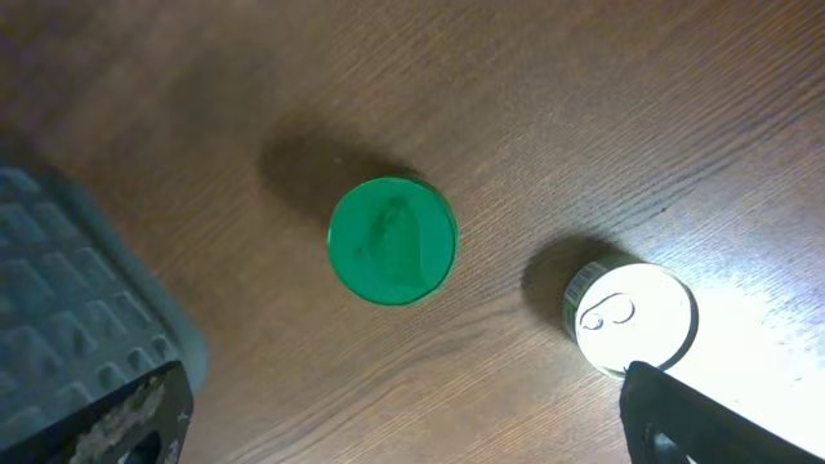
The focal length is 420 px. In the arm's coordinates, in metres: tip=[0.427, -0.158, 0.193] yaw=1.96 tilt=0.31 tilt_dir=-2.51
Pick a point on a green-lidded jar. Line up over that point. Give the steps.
Green-lidded jar: at (391, 241)
Going straight down, the gripper lands at: (427, 270)
Gap right in the image ≈ -0.018 m
Gap up in the image ≈ 0.014 m
Image right, in the arm's axes = (cos(yaw), sin(yaw)) = (cos(1.96), sin(1.96)) = (-0.379, 0.925)
Image up, in the arm's axes = (-sin(yaw), cos(yaw)) = (-0.925, -0.379)
Move = gap right × image right + gap up × image up = -0.018 × (-0.379, 0.925) + 0.014 × (-0.925, -0.379) = (-0.006, -0.022) m
New position = tip + move = (0.427, -0.158) + (-0.006, -0.022) = (0.421, -0.180) m
Length of the move = √((-0.006)² + (-0.022)²) = 0.023 m
Lined up before the move (within 0.02 m)? 0.023 ≥ 0.02, so no
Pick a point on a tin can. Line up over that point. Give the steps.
Tin can: at (630, 316)
Going straight down, the gripper lands at: (427, 270)
Gap right in the image ≈ 0.125 m
Gap up in the image ≈ -0.040 m
Image right, in the arm's axes = (cos(yaw), sin(yaw)) = (cos(1.96), sin(1.96)) = (-0.379, 0.925)
Image up, in the arm's axes = (-sin(yaw), cos(yaw)) = (-0.925, -0.379)
Move = gap right × image right + gap up × image up = 0.125 × (-0.379, 0.925) + (-0.040) × (-0.925, -0.379) = (-0.010, 0.131) m
New position = tip + move = (0.427, -0.158) + (-0.010, 0.131) = (0.417, -0.027) m
Length of the move = √((-0.010)² + 0.131²) = 0.131 m
Lined up before the move (within 0.02 m)? 0.131 ≥ 0.02, so no
